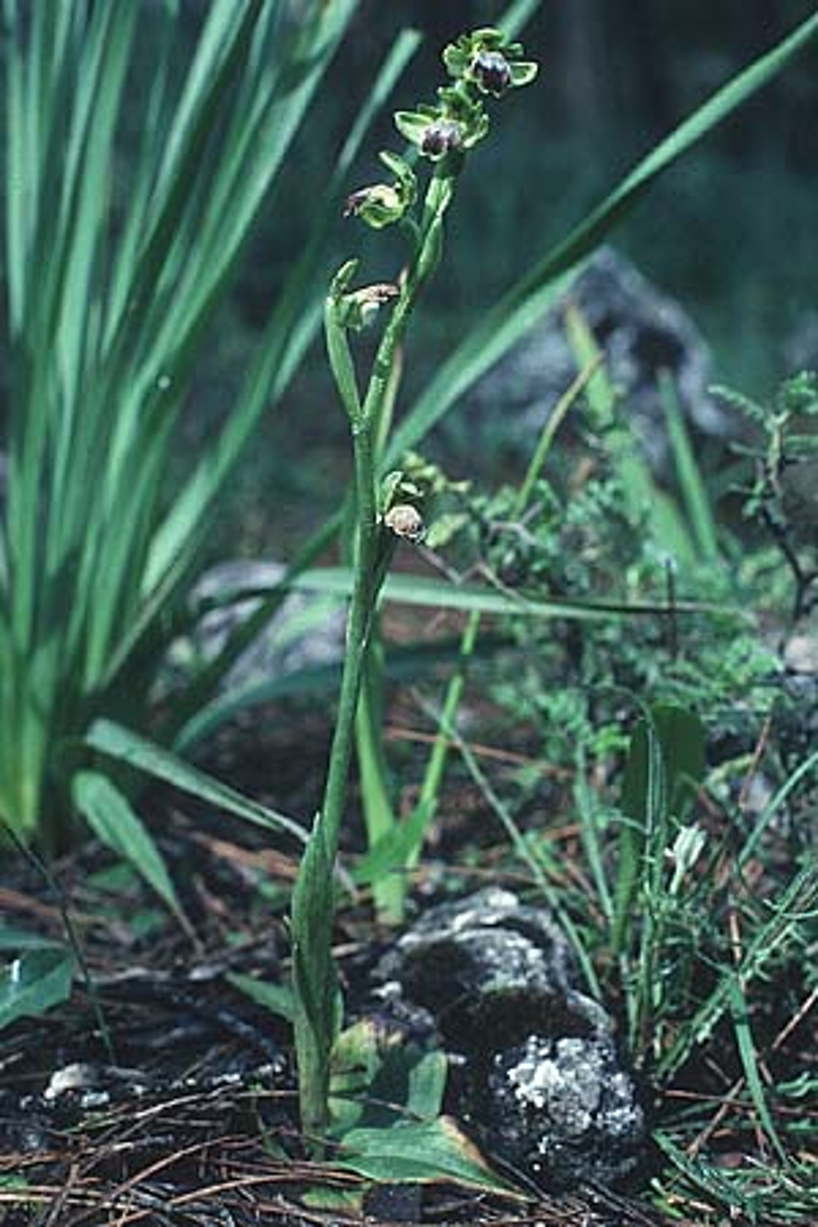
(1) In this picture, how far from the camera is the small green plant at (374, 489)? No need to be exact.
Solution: Around 57 centimeters.
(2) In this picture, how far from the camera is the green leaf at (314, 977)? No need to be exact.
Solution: Around 60 centimeters.
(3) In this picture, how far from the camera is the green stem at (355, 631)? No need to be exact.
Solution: Around 58 centimeters.
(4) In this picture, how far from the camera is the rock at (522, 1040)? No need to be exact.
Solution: Around 64 centimeters.
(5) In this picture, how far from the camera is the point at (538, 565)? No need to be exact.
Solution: Around 73 centimeters.
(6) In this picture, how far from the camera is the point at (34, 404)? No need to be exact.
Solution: Around 77 centimeters.
